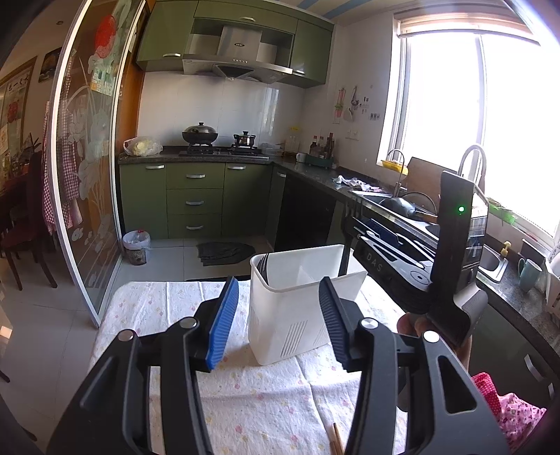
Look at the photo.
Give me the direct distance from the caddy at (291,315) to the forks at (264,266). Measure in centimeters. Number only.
6.4

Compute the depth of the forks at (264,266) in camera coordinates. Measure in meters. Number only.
0.249

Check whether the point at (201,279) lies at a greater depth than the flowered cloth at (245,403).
yes

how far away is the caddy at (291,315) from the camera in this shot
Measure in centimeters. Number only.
22.3

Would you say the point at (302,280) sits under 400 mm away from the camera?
yes

